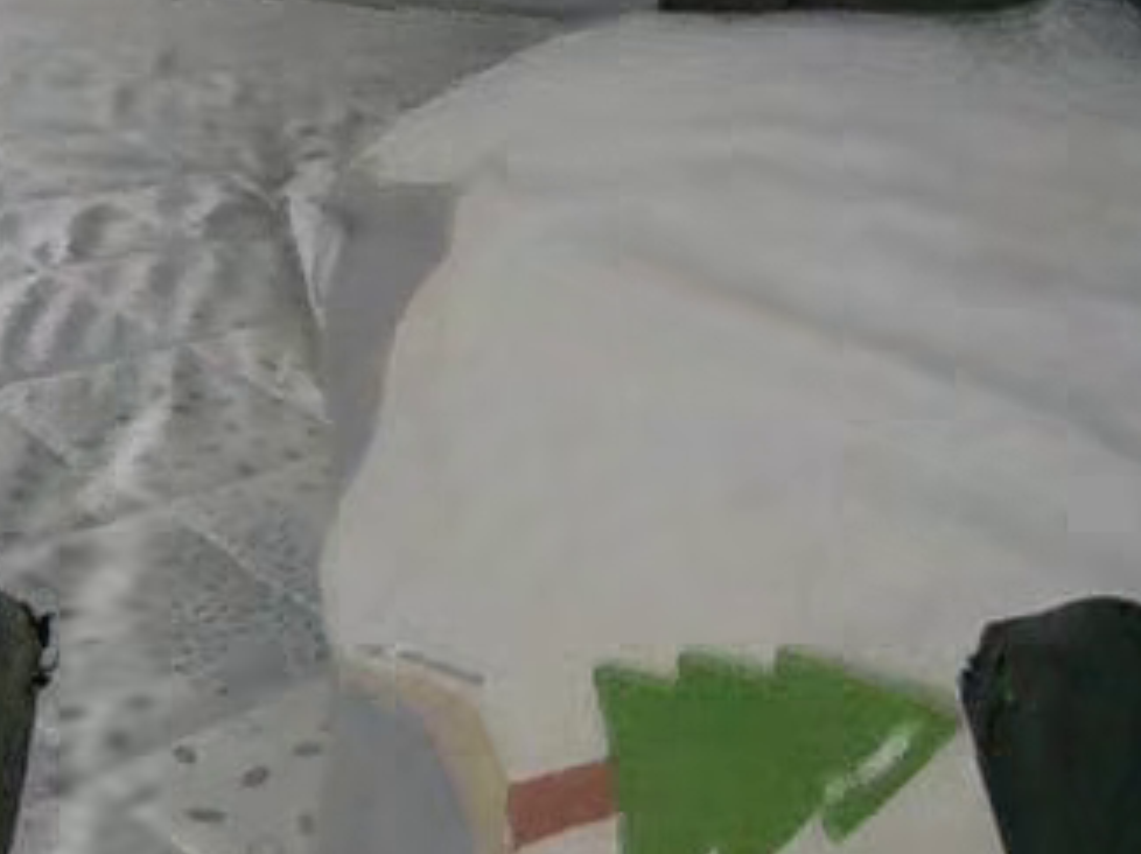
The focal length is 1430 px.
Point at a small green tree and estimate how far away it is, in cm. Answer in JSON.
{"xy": [764, 764], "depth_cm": 18.2}
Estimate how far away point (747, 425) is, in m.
0.229
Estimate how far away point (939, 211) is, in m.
0.262
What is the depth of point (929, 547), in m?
0.195
